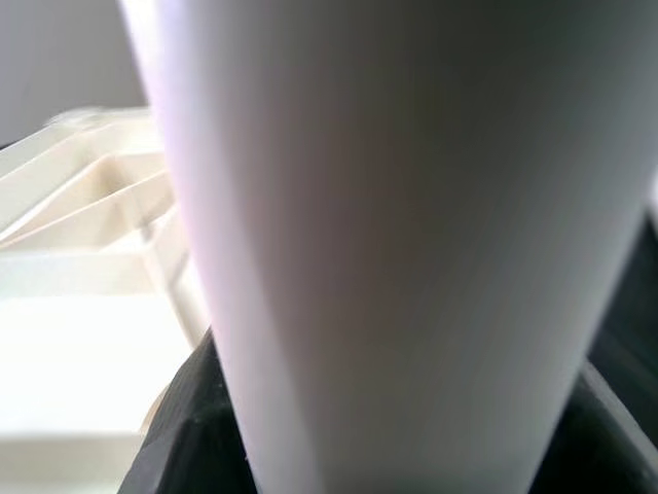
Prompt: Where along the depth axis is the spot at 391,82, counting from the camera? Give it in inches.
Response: 1.5 in

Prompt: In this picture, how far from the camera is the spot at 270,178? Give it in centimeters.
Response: 4.6 cm

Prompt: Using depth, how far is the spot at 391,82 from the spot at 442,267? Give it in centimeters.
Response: 2.0 cm

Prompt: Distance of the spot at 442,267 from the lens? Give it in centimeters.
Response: 4.6 cm

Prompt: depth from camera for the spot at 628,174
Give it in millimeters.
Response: 47 mm

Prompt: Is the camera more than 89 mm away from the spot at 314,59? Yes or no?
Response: no

